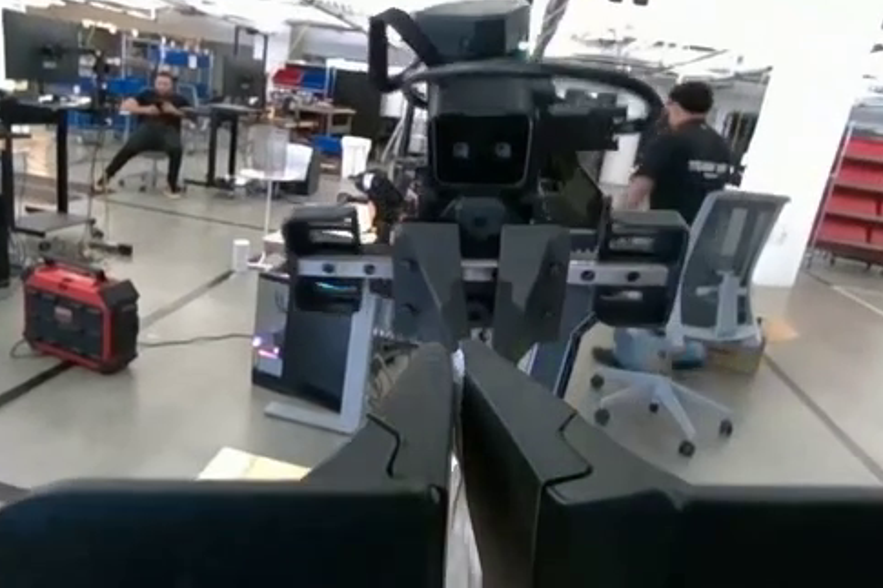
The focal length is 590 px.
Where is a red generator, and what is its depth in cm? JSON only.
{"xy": [81, 314], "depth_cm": 251.1}
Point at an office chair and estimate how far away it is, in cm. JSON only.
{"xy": [687, 326], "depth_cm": 262.8}
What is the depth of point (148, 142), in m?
5.086
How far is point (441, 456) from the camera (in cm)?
6.4
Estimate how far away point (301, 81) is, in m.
5.340
